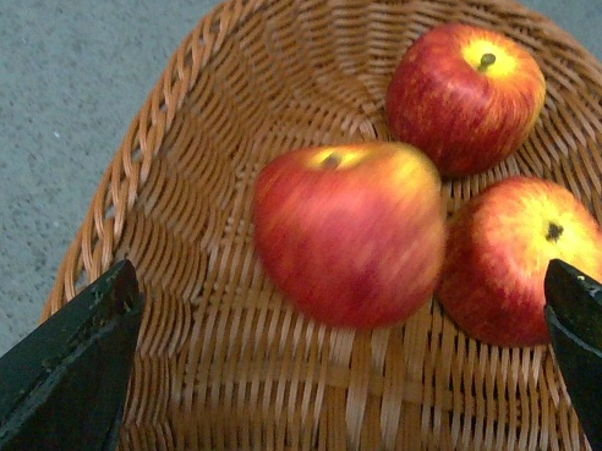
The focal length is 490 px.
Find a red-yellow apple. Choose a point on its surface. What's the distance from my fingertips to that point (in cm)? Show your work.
Where the fingertips would meet: pixel (330, 267), depth ≈ 10.2 cm
Red-yellow apple: pixel (524, 221), depth ≈ 19.1 cm
Forward = object depth - fingertip depth = 19.1 - 10.2 = 8.9 cm
Right of the fingertips ≈ 8.4 cm
Down from the fingertips ≈ 0.1 cm
Total distance = √(forward² + right² + down²) = √(8.9² + 8.4² + 0.1²) = 12.2 cm
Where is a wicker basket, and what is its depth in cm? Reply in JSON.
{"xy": [284, 69], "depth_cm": 27.3}
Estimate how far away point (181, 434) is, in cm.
18.4
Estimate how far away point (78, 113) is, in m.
0.27
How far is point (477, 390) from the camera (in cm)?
20.9
